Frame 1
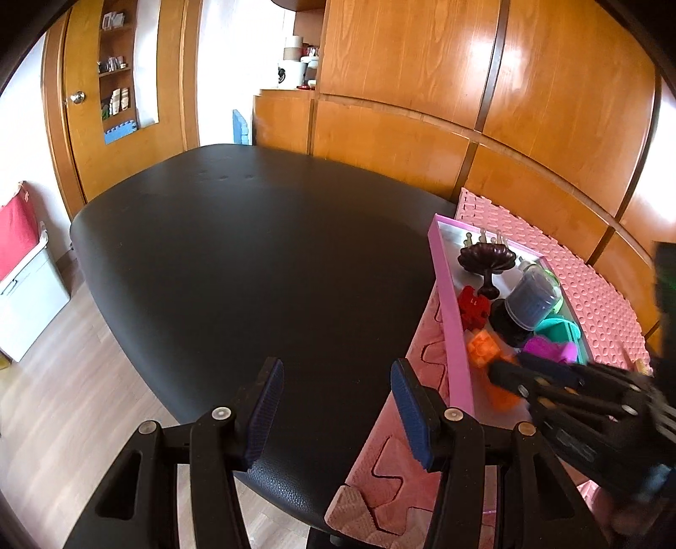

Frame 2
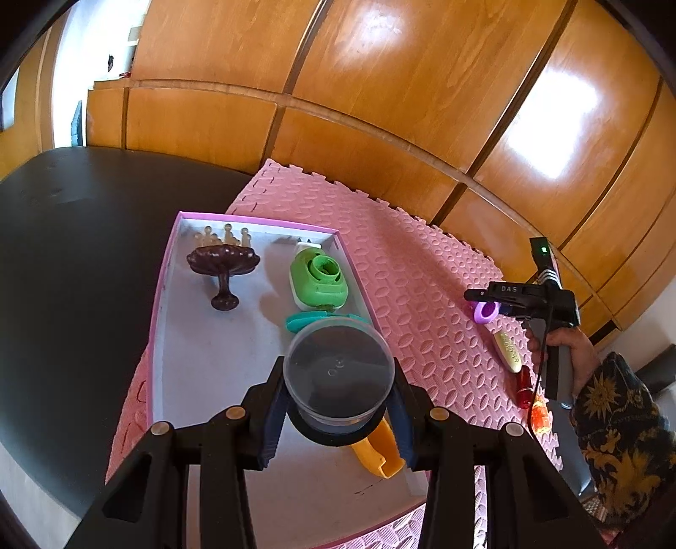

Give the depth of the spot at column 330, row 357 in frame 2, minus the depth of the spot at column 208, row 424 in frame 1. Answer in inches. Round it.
1 in
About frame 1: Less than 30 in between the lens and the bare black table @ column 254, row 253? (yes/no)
yes
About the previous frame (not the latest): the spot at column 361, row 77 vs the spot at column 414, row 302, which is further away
the spot at column 361, row 77
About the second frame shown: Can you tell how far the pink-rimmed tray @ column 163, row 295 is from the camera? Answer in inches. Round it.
7 in
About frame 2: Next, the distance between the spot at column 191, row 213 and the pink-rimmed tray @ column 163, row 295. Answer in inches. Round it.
4 in
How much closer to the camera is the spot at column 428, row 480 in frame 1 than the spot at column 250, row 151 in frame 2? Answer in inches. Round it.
12 in
